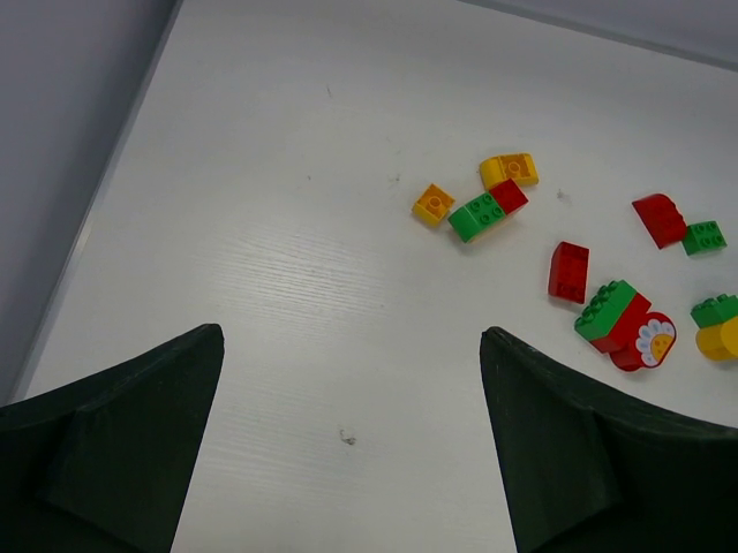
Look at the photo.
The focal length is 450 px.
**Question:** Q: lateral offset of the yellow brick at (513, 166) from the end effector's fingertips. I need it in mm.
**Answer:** The lateral offset of the yellow brick at (513, 166) from the gripper fingertips is 167mm to the right.

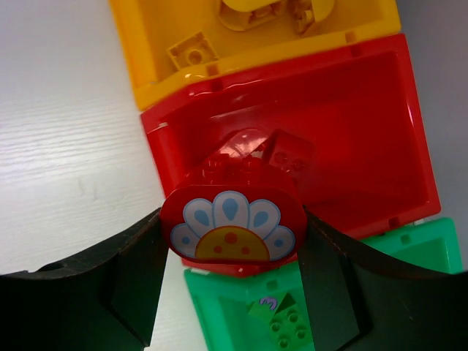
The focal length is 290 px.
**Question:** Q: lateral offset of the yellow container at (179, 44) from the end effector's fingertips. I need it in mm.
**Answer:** The lateral offset of the yellow container at (179, 44) from the gripper fingertips is 39mm to the left.

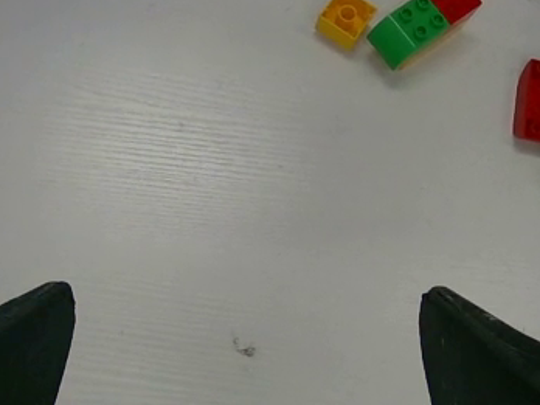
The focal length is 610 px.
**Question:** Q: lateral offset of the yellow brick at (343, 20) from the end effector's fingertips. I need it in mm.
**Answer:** The lateral offset of the yellow brick at (343, 20) from the gripper fingertips is 61mm to the right.

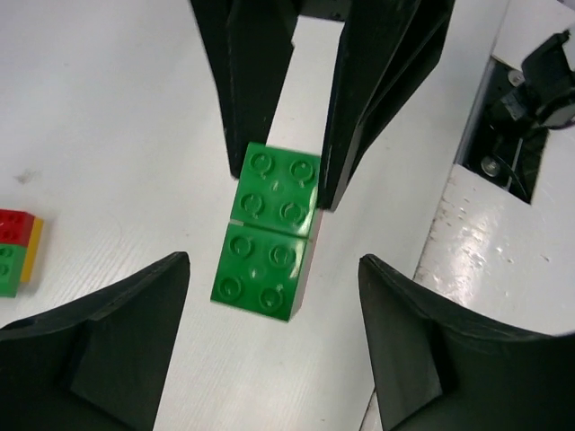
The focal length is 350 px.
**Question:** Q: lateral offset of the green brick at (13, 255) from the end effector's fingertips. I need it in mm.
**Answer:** The lateral offset of the green brick at (13, 255) from the gripper fingertips is 238mm to the left.

